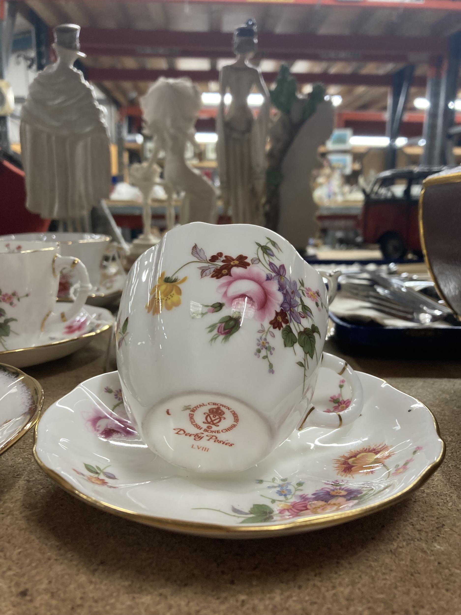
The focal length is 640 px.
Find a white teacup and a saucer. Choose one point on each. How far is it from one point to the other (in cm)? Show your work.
White teacup: at (224, 345), depth ≈ 20.0 cm
Saucer: at (255, 492), depth ≈ 20.2 cm
Offset in the image plane ≈ 4.8 cm
Depth offset = 20.2 - 20.0 = 0.2 cm
Straight-line distance = sqrt(offset in the image plane^2 + depth offset^2) = sqrt(4.8^2 + 0.2^2) = 4.8 cm
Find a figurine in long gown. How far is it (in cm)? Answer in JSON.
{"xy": [242, 133], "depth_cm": 73.0}
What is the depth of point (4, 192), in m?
0.773
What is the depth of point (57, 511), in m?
0.201
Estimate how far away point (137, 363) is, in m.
0.207
